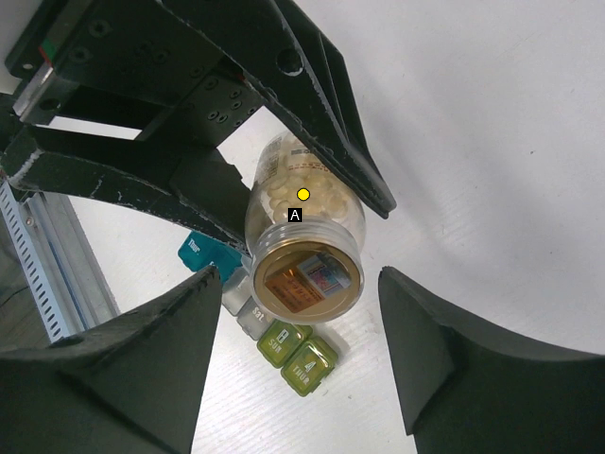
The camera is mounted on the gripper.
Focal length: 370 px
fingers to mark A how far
0.033 meters, roughly.
